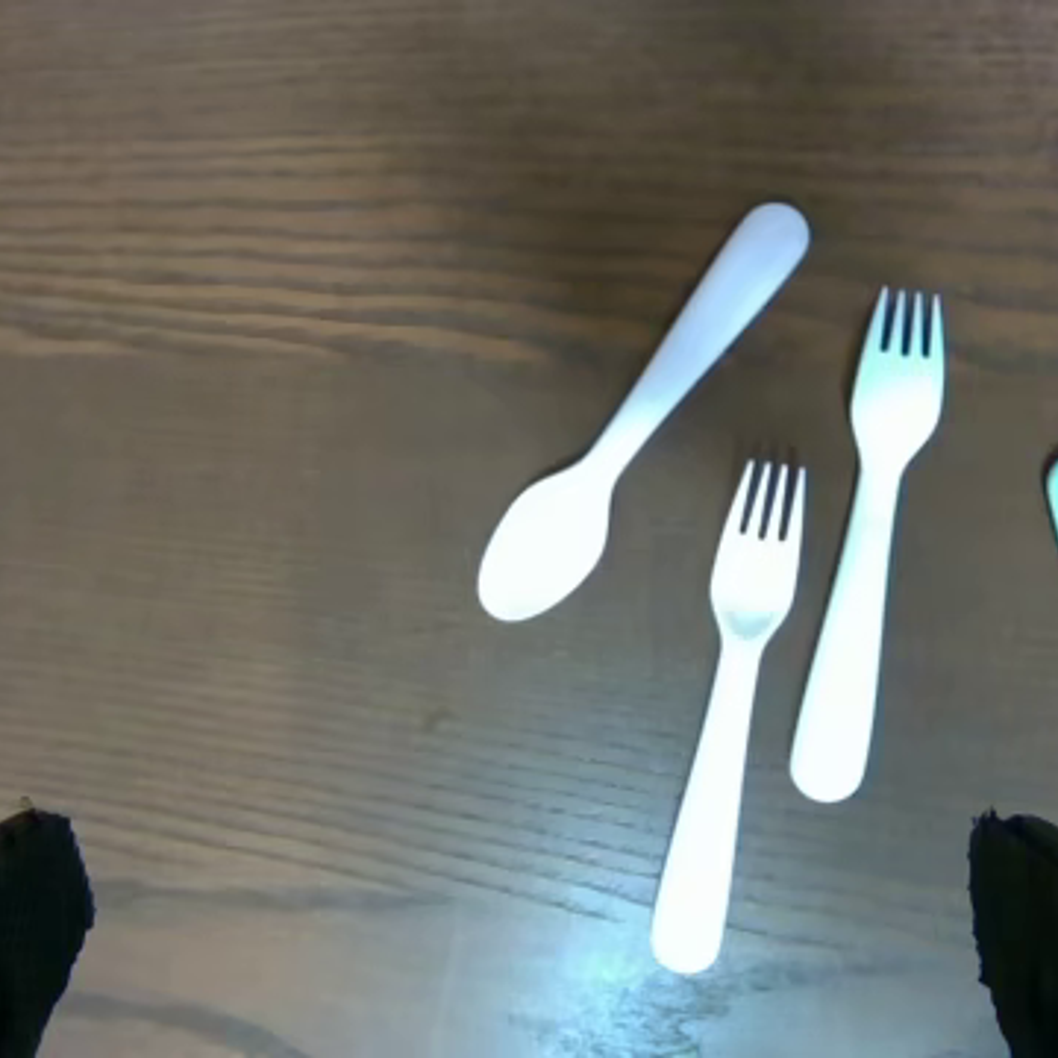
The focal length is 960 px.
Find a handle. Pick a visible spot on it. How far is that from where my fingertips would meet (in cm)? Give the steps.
Where the fingertips would meet: at (504, 868), depth: about 9.5 cm
Handle: at (695, 883), depth: about 30.0 cm
Ahead = object depth - fingertip depth = 30.0 - 9.5 = 20.5 cm
Right of the fingertips: about 5.8 cm
Down from the fingertips: about 7.8 cm
Straight-line distance = sqrt(ahead^2 + right^2 + down^2) = sqrt(20.5^2 + 5.8^2 + 7.8^2) = 22.7 cm
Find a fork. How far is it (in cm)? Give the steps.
Position in the image: (759, 545)
Edges: (686, 970), (774, 463)
Size in pixels = sqrt((774 - 686)^2 + (970 - 463)^2) = 515 px
Actual size: about 16.2 cm
Depth = focal length * actual size / size in pixels = 960 * 16.2 / 515 = 30.2 cm
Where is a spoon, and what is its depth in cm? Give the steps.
Position in the image: (551, 533)
Edges: (498, 616), (775, 204)
Size in pixels = sqrt((775 - 498)^2 + (616 - 204)^2) = 496 px
Actual size: about 16.1 cm
Depth = focal length * actual size / size in pixels = 960 * 16.1 / 496 = 31.2 cm
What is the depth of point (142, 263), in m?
0.35
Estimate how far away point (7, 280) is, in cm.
36.0
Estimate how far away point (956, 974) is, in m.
0.28
